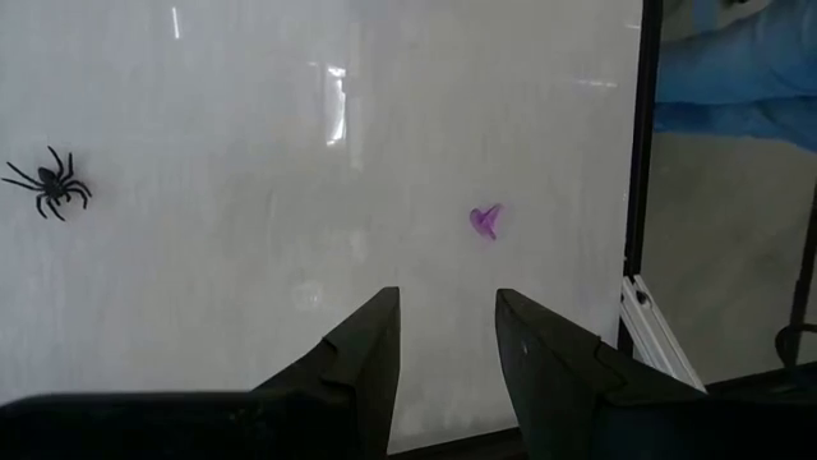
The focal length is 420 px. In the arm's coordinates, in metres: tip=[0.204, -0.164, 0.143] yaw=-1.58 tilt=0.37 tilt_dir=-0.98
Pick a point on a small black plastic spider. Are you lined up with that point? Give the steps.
Small black plastic spider: pixel (55, 185)
Going straight down, the gripper lands at: (354, 233)
Error right in the image: about -0.147 m
Error up in the image: about 0.031 m
Image right, in the arm's axes = (cos(yaw), sin(yaw)) = (cos(-1.58), sin(-1.58)) = (-0.009, -1.000)
Image up, in the arm's axes = (-sin(yaw), cos(yaw)) = (1.000, -0.009)
Move = error right * image right + error up * image up = -0.147 * (-0.009, -1.000) + 0.031 * (1.000, -0.009) = (0.032, 0.147) m
Goal = tip + move = (0.204, -0.164) + (0.032, 0.147) = (0.236, -0.017) m
Distance to move = sqrt(0.032^2 + 0.147^2) = 0.150 m
Lined up (within 0.02 m)? 0.150 >= 0.02, so no
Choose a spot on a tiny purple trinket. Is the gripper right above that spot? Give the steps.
Tiny purple trinket: pixel (483, 219)
Going straight down, the gripper lands at: (354, 233)
Error right in the image: about 0.084 m
Error up in the image: about 0.006 m
Image right, in the arm's axes = (cos(yaw), sin(yaw)) = (cos(-1.58), sin(-1.58)) = (-0.009, -1.000)
Image up, in the arm's axes = (-sin(yaw), cos(yaw)) = (1.000, -0.009)
Move = error right * image right + error up * image up = 0.084 * (-0.009, -1.000) + 0.006 * (1.000, -0.009) = (0.005, -0.084) m
Goal = tip + move = (0.204, -0.164) + (0.005, -0.084) = (0.209, -0.248) m
Distance to move = sqrt(0.005^2 + (-0.084)^2) = 0.084 m
Lined up (within 0.02 m)? 0.084 >= 0.02, so no
